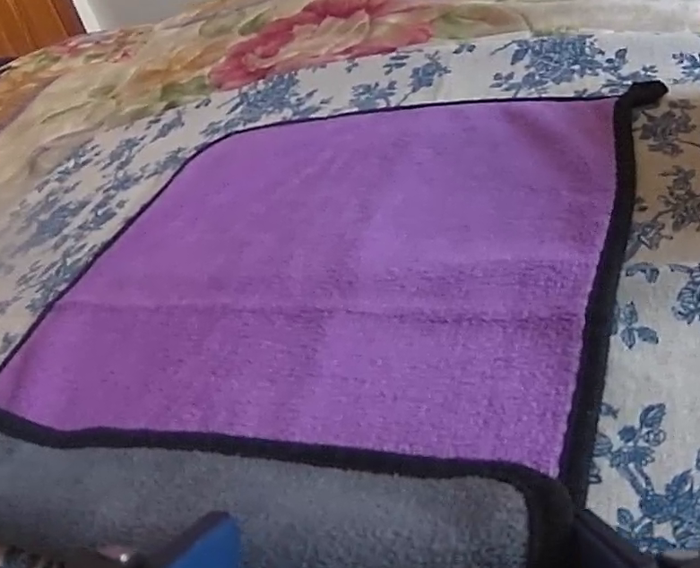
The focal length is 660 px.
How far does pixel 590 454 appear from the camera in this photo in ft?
0.573

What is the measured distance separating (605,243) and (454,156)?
11.5cm

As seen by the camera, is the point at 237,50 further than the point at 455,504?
Yes

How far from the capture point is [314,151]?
1.267 ft

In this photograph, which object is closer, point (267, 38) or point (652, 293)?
point (652, 293)

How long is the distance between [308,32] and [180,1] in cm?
130.3

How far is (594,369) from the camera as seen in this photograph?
0.195 m

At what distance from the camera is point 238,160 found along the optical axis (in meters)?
0.411

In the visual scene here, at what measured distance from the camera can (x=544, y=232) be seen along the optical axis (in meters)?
0.260

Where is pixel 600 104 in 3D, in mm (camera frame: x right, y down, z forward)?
(134, -101, 335)

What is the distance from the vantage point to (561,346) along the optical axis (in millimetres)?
207

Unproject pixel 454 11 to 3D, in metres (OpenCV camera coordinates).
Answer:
(0.099, -0.274, 0.618)

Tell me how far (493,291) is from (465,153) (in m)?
0.118

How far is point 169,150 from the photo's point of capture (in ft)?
1.606

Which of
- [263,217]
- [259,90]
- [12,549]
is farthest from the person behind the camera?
[259,90]

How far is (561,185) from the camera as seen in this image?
28.4 centimetres

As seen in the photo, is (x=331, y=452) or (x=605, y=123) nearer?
(x=331, y=452)

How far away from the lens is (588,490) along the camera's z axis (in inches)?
6.55

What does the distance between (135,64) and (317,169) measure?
0.571m

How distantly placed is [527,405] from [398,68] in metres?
0.332

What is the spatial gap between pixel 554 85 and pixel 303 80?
203 mm

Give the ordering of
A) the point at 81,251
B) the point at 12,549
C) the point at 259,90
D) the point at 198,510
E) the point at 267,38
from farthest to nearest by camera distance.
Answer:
1. the point at 267,38
2. the point at 259,90
3. the point at 81,251
4. the point at 12,549
5. the point at 198,510

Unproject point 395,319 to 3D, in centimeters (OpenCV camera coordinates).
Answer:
(1.7, 1.3, 24.3)
